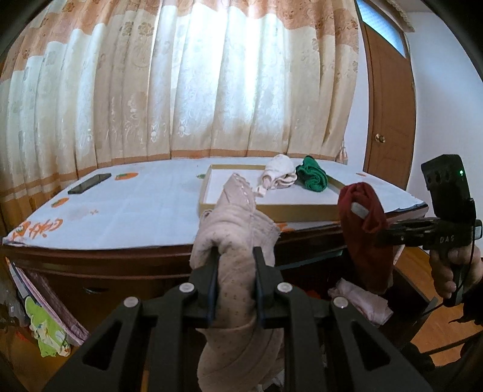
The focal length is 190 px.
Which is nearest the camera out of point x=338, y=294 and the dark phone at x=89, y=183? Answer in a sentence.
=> In the depth comparison of point x=338, y=294 and the dark phone at x=89, y=183, the closer one is point x=338, y=294.
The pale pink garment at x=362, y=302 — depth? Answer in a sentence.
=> In this image, the depth of the pale pink garment at x=362, y=302 is roughly 24.0 centimeters.
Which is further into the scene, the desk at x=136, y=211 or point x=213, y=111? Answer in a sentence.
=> Of the desk at x=136, y=211 and point x=213, y=111, the one sitting further away is point x=213, y=111.
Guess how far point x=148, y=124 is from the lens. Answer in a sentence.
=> As far as I can tell, point x=148, y=124 is 59.5 centimeters from the camera.
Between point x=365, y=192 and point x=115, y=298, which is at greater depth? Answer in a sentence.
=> Between point x=365, y=192 and point x=115, y=298, the one lying at greater depth is point x=115, y=298.
